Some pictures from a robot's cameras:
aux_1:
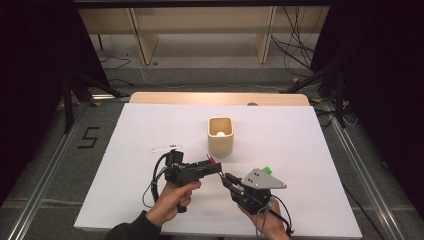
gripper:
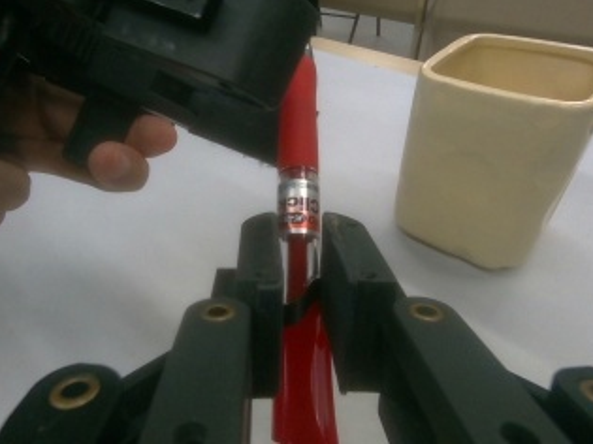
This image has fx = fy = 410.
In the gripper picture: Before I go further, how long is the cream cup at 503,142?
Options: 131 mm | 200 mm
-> 131 mm
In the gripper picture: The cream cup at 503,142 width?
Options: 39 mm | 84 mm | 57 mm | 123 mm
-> 84 mm
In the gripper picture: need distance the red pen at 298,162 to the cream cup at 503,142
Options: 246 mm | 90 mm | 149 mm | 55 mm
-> 149 mm
